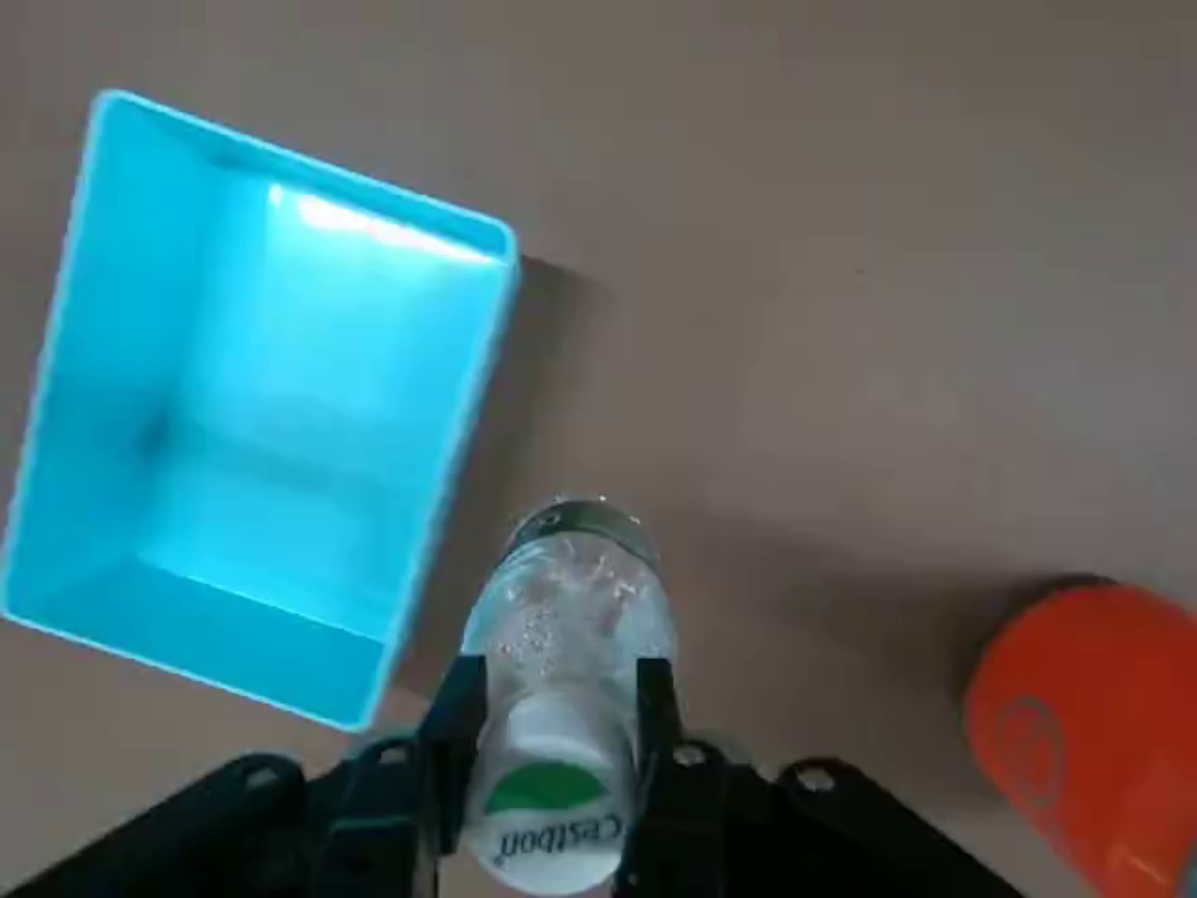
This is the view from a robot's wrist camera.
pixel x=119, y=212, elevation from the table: 2.4 inches
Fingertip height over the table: 14.5 inches
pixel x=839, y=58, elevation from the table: 0.0 inches
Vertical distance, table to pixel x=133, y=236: 1.8 inches
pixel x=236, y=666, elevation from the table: 2.9 inches
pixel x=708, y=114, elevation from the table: 0.0 inches
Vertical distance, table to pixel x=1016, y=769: 3.9 inches
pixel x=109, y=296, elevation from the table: 2.1 inches
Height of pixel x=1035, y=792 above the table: 4.7 inches
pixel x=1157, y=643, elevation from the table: 4.7 inches
